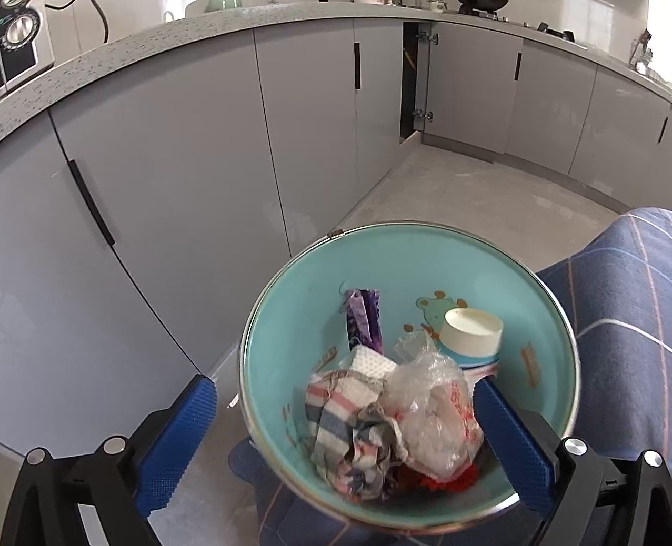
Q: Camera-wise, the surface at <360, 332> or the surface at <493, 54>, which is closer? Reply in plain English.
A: The surface at <360, 332> is closer to the camera.
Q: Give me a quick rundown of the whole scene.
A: A round teal container with a cartoon print sits in front of the gripper, holding a plaid cloth-like item, a crumpled clear bag, a purple wrapper and a white-lidded container. Behind it is a kitchen with glossy grey cabinets, a speckled countertop and a pale floor. Blue striped fabric shows on the right.
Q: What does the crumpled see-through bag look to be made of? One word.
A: Plastic
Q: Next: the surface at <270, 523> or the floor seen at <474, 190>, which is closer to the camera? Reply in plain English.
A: The surface at <270, 523> is closest.
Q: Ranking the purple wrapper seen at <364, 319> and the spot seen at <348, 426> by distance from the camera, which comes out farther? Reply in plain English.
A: Probably the purple wrapper.
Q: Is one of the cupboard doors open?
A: Yes, one in the back corner.
